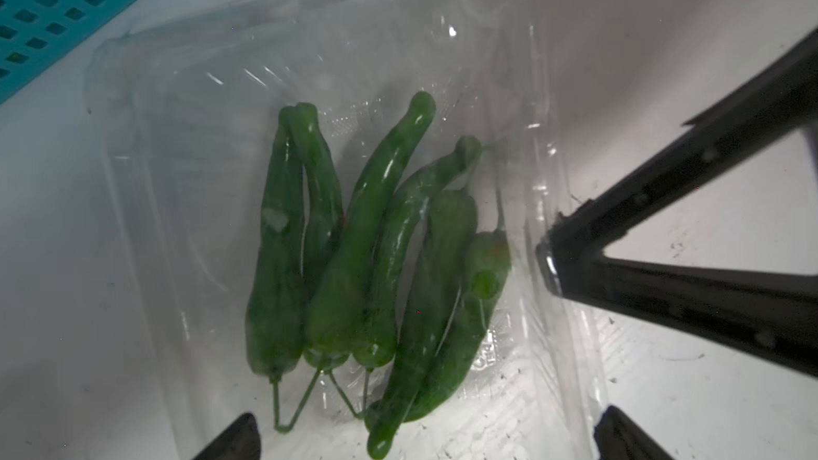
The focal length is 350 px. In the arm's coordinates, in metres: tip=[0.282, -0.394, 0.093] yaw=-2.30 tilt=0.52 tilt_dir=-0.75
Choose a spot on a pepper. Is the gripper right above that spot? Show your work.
Pepper: pixel (411, 361)
Spot straight below the gripper: (421, 375)
Gap right in the picture ≈ -0.003 m
Gap up in the picture ≈ 0.005 m
Picture right, in the arm's axes = (cos(yaw), sin(yaw)) = (cos(-2.30), sin(-2.30)) = (-0.666, -0.746)
Picture up, in the arm's axes = (-sin(yaw), cos(yaw)) = (0.746, -0.666)
Move = gap right * picture right + gap up * picture up = -0.003 * (-0.666, -0.746) + 0.005 * (0.746, -0.666) = (0.006, -0.001) m
Target = tip + move = (0.282, -0.394) + (0.006, -0.001) = (0.288, -0.395) m
Distance to move = sqrt(0.006^2 + (-0.001)^2) = 0.006 m
Lined up (within 0.02 m)? 0.006 < 0.02, so yes
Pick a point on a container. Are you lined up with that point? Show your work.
Container: pixel (265, 59)
Spot straight below the gripper: (421, 375)
Gap right in the picture ≈ -0.075 m
Gap up in the picture ≈ 0.132 m
Picture right, in the arm's axes = (cos(yaw), sin(yaw)) = (cos(-2.30), sin(-2.30)) = (-0.666, -0.746)
Picture up, in the arm's axes = (-sin(yaw), cos(yaw)) = (0.746, -0.666)
Move = gap right * picture right + gap up * picture up = -0.075 * (-0.666, -0.746) + 0.132 * (0.746, -0.666) = (0.148, -0.032) m
Target = tip + move = (0.282, -0.394) + (0.148, -0.032) = (0.430, -0.426) m
Distance to move = sqrt(0.148^2 + (-0.032)^2) = 0.151 m
Lined up (within 0.02 m)? 0.151 >= 0.02, so no
